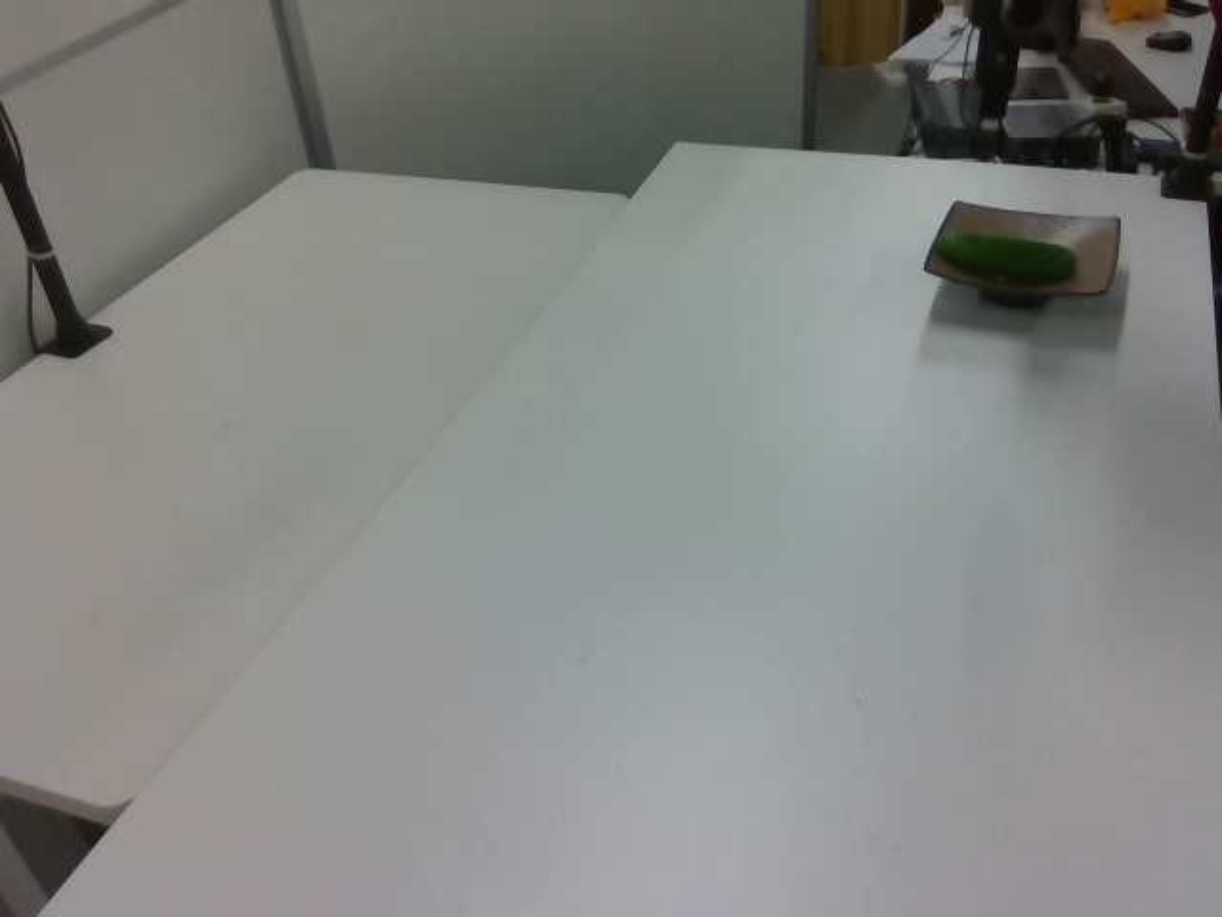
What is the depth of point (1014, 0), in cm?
113.1
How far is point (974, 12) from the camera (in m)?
1.16
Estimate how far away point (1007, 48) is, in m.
1.16
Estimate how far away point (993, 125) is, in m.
1.19
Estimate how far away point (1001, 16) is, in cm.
114.3
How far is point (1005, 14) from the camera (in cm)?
114.0
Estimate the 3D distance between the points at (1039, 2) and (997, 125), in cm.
12.0
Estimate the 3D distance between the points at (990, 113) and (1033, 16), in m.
0.10
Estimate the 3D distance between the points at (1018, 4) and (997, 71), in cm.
6.4
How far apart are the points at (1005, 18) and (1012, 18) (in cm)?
0.7
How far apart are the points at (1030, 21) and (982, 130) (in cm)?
11.1
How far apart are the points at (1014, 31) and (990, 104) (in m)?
0.07
